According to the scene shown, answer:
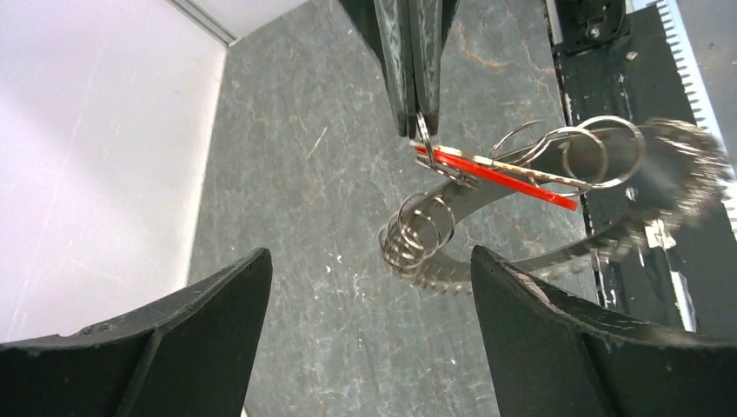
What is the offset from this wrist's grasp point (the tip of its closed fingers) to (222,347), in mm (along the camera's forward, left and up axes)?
(-48, 39, -19)

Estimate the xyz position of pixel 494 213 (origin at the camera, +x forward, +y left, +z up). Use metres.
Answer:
(0.467, -0.149, -0.004)

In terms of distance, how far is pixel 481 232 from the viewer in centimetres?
46.8

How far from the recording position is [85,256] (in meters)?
0.63

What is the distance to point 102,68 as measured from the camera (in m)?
0.70

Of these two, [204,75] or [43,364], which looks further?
[204,75]

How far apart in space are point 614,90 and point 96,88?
32.96 inches

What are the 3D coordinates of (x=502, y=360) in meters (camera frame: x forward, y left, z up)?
(0.113, -0.039, -0.046)

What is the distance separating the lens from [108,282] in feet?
2.14

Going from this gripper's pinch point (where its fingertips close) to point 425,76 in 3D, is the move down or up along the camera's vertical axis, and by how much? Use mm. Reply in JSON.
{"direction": "up", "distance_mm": 53}

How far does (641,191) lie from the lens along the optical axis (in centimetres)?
39.1

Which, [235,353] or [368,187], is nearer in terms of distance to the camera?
[235,353]

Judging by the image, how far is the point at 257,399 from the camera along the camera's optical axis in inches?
22.31

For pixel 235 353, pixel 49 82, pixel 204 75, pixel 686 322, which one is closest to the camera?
pixel 235 353

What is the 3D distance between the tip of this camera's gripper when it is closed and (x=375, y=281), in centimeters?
38.3

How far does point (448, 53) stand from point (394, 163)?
19.2cm

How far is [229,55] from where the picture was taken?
3.033 feet

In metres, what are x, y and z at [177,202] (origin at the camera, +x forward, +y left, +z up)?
(0.786, 0.414, 0.015)

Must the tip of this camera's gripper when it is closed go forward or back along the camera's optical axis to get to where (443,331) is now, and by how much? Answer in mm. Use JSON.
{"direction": "forward", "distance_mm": 306}

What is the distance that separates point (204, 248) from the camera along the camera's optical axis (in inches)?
29.27

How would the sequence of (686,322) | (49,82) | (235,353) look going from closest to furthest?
(235,353)
(686,322)
(49,82)

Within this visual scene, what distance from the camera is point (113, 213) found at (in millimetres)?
678

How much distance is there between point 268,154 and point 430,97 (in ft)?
2.20

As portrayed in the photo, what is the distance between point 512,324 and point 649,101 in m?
0.43

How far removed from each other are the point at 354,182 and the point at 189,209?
0.42 metres

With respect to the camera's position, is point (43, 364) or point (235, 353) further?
point (235, 353)

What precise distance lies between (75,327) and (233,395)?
2.214 ft
